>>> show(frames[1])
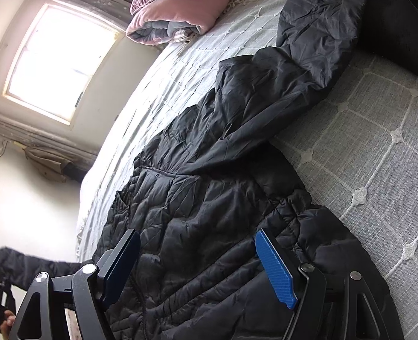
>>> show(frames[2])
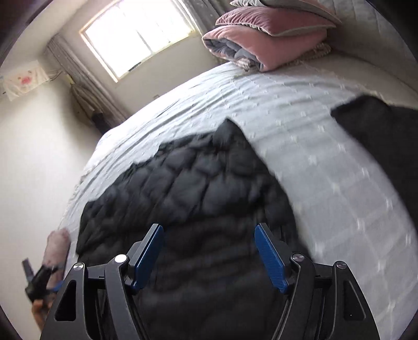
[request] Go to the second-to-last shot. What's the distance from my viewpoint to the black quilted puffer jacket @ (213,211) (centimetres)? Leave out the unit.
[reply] 20.2
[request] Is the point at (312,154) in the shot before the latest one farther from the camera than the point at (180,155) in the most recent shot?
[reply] no
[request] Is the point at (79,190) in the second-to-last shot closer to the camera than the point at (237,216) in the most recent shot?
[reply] no
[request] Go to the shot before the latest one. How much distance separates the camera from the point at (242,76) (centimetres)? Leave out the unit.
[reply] 23.6
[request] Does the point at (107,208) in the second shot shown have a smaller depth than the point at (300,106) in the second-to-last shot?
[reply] no
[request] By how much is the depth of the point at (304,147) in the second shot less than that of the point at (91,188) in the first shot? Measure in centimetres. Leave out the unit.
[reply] 77.1
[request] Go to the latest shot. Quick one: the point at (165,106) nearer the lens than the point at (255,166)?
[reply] no
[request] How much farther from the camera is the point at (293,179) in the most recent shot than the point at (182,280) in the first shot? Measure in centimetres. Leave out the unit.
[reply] 6.0
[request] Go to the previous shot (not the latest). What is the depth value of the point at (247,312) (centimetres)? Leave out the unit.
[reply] 11.7
